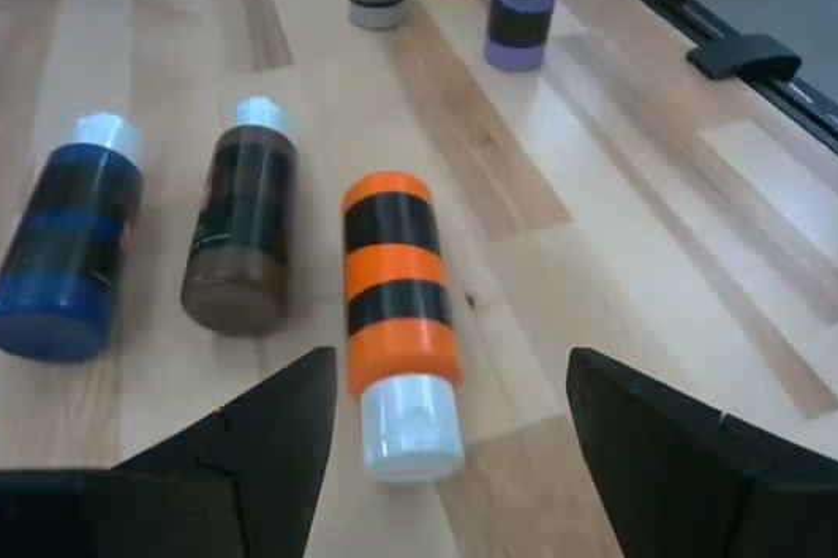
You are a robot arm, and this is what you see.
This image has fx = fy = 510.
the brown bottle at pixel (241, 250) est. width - 0.029 meters
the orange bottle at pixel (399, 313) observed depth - 0.146 meters
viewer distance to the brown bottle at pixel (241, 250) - 0.158 meters
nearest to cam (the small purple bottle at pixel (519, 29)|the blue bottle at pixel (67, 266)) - the blue bottle
